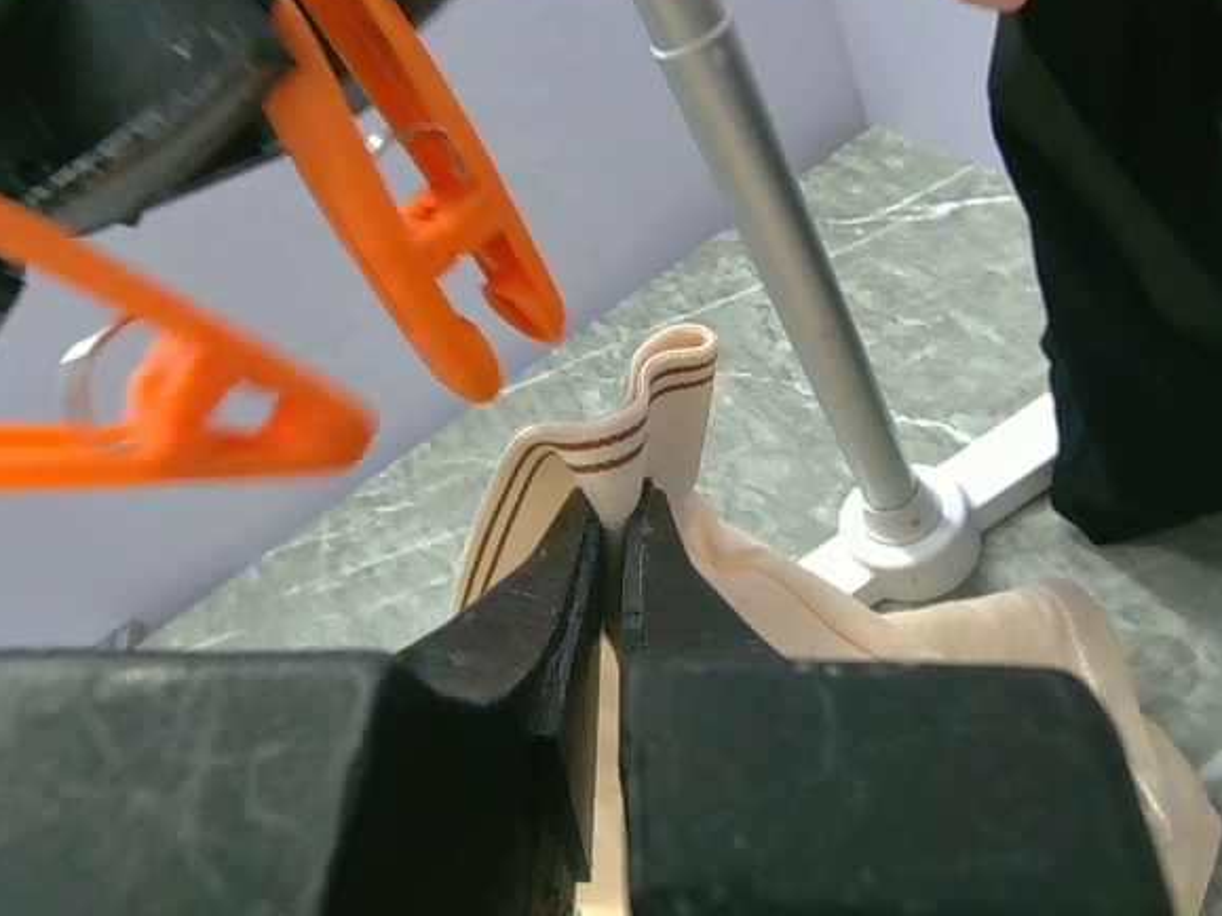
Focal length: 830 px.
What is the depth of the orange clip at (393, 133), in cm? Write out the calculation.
Real size ~ 2.1 cm
Edge pixels: (309, 185), (453, 97)
Size in pixels = sqrt((453 - 309)**2 + (185 - 97)**2) = 169 px
Distance from the camera = focal length * real size / size in pixels = 830 * 2.1 / 169 = 10.3 cm
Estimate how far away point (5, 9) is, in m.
0.104
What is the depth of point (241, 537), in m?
0.649
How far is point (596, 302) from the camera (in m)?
0.649
